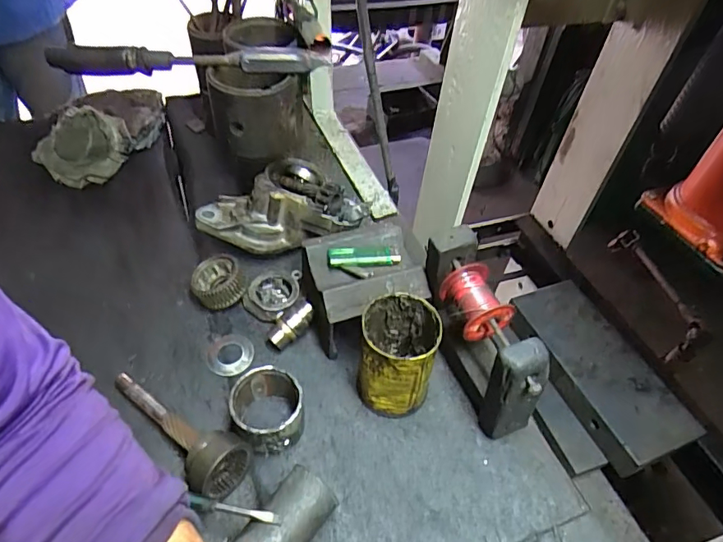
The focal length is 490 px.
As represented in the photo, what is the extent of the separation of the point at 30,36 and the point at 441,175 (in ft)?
3.38

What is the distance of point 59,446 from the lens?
285mm

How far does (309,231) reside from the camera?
0.60 m

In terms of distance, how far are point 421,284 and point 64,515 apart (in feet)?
1.18

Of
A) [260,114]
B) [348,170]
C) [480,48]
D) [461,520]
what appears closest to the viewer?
[461,520]

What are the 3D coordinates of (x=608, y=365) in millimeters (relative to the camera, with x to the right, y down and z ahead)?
(375, 144, 738)

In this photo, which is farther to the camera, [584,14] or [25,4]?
[25,4]

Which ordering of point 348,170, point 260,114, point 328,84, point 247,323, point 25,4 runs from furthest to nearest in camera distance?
point 25,4
point 328,84
point 348,170
point 247,323
point 260,114

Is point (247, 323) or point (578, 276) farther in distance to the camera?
point (578, 276)

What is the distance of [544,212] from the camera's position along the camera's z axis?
1.05 metres

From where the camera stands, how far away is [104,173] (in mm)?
753

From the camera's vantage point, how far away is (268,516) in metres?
0.39

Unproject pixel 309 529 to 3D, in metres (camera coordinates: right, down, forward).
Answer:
(-0.042, 0.210, 0.395)

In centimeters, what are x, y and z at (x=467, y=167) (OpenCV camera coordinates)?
(16.6, -16.2, 76.5)

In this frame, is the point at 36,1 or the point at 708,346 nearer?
the point at 708,346

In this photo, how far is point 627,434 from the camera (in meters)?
0.66

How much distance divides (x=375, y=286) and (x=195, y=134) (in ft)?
1.65

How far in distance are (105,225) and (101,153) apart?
0.414ft

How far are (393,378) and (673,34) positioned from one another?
66.3 centimetres

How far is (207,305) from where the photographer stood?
0.57 m

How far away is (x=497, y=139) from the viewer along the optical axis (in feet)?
7.43

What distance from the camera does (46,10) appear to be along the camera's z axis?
3.650ft
